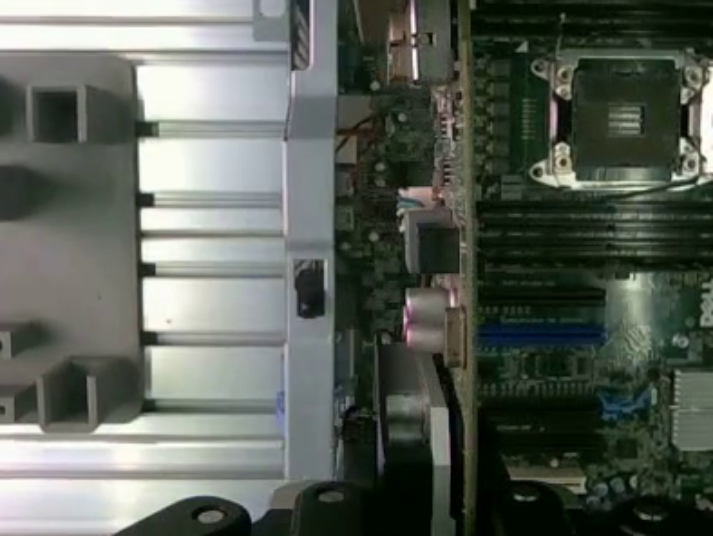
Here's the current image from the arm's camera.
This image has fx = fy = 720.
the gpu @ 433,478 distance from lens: 12 centimetres
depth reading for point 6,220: 39 centimetres
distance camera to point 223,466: 42 centimetres
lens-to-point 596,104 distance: 37 centimetres
